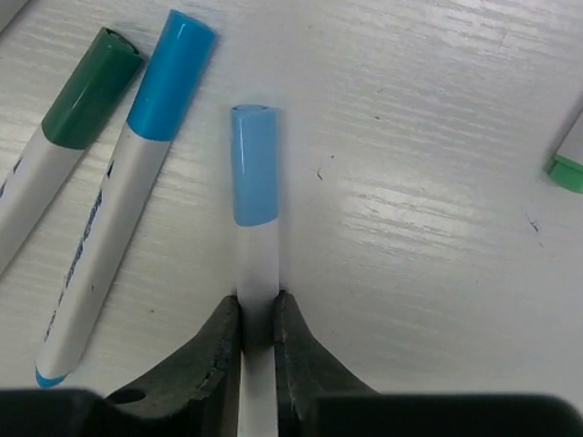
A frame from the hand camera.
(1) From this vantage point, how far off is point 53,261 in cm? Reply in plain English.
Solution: 14.0 centimeters from the camera.
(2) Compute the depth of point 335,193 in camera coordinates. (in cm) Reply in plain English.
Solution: Looks like 13.4 centimeters.
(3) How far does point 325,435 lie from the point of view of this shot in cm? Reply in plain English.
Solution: Roughly 3.2 centimeters from the viewpoint.
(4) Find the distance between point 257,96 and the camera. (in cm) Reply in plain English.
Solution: Looks like 12.4 centimeters.
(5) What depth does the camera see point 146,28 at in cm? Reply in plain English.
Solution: I'd estimate 11.8 centimeters.
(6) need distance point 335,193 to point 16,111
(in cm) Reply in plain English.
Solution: Around 8.9 centimeters.
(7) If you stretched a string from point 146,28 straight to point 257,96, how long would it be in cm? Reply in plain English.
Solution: They're about 3.2 centimeters apart.
